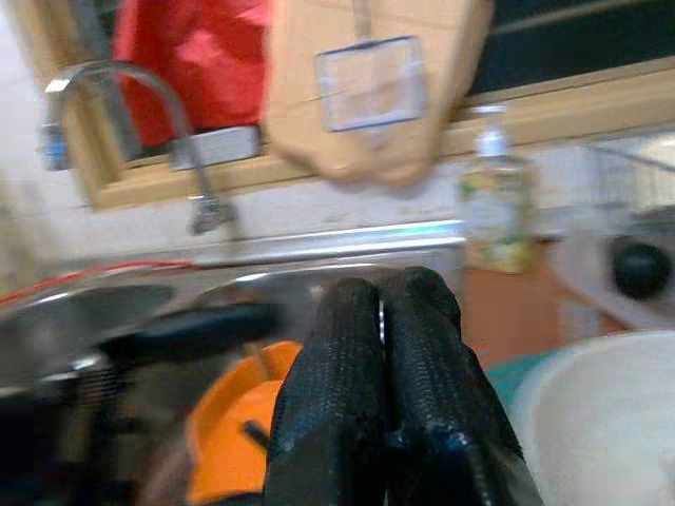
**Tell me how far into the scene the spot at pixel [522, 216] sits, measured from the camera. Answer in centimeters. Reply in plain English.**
Along the camera's viewing axis, the spot at pixel [522, 216] is 45.4cm out.

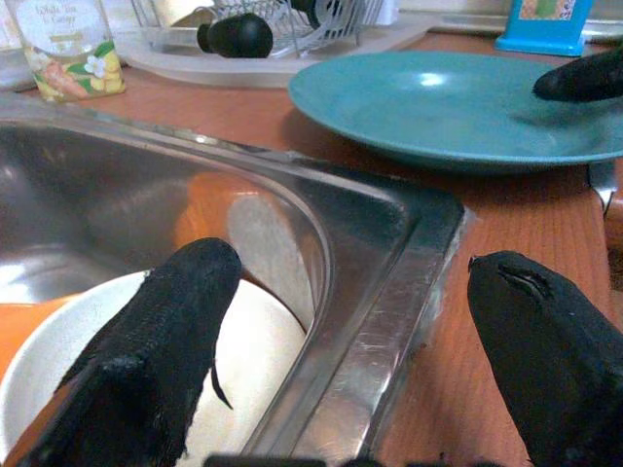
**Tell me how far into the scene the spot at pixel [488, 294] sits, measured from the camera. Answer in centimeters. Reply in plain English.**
Along the camera's viewing axis, the spot at pixel [488, 294] is 8.9cm out.

